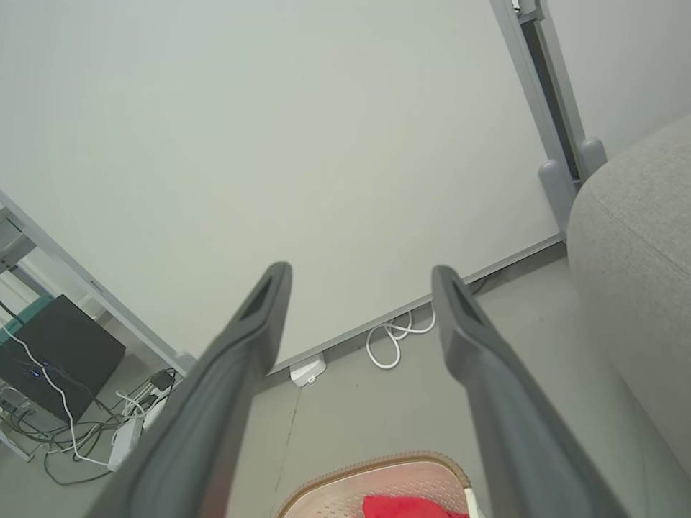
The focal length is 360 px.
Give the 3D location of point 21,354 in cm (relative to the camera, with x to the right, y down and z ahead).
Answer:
(-140.1, 41.3, 153.7)

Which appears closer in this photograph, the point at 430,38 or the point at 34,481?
the point at 430,38

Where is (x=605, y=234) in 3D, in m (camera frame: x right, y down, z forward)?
(0.256, -0.024, 0.327)

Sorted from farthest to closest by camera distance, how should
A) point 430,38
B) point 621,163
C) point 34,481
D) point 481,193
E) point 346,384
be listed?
point 34,481 > point 346,384 > point 481,193 > point 430,38 > point 621,163

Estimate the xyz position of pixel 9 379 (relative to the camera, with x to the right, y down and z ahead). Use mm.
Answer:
(-1388, 499, 1463)

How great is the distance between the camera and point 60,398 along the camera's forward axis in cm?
159.3

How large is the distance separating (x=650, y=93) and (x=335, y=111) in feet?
1.830

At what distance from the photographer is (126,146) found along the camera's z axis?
669 mm

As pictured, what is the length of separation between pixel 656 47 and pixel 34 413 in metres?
2.418

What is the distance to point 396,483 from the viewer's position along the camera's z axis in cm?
47.8

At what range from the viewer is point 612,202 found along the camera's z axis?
33.1cm

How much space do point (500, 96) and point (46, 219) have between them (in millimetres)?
940

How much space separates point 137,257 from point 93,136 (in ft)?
0.862

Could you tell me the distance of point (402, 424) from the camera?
68.3cm

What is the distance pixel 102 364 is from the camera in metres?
1.893

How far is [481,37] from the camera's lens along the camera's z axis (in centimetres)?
54.7

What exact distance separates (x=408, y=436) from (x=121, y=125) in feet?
2.558

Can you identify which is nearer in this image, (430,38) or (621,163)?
(621,163)

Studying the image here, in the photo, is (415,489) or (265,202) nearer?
(415,489)

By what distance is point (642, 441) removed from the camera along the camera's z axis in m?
0.438

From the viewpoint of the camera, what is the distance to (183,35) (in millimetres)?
569

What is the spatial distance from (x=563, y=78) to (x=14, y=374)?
84.29 inches

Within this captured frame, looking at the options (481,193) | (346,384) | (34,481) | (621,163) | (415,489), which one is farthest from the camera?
(34,481)
